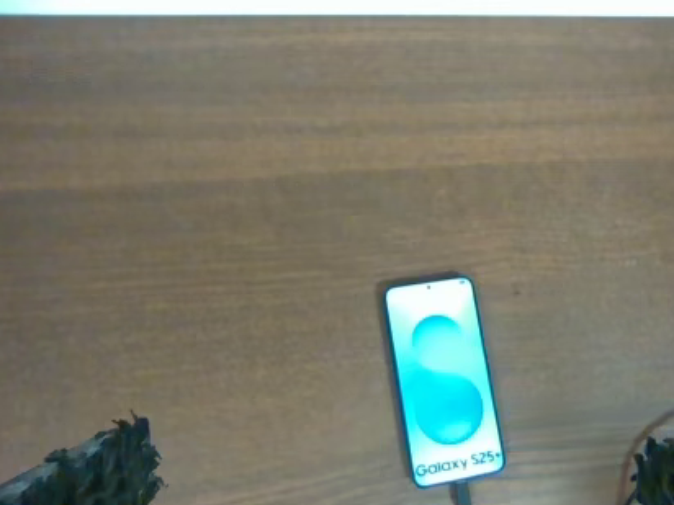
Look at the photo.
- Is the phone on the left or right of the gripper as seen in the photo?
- Right
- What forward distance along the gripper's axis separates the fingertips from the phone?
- 10.0 inches
